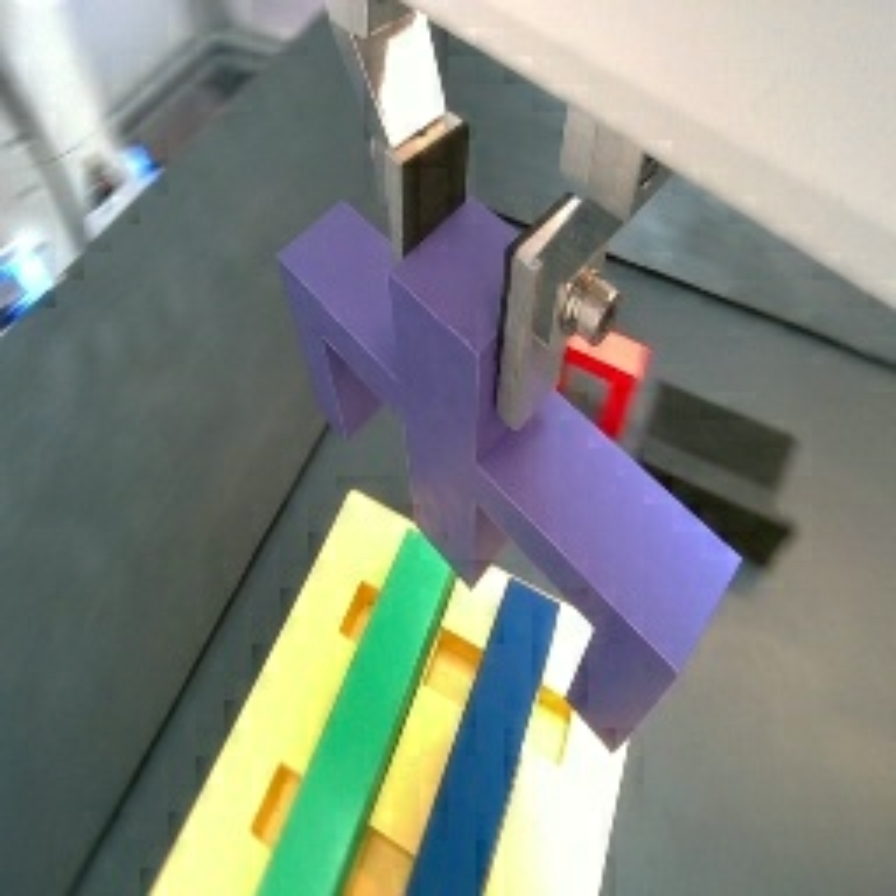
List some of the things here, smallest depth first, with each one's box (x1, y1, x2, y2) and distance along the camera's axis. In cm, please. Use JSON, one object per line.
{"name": "green plastic bar", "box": [259, 532, 455, 896], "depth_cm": 29.0}
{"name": "yellow plastic board", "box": [154, 494, 623, 896], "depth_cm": 31.7}
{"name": "red plastic block", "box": [556, 332, 651, 438], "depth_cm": 46.4}

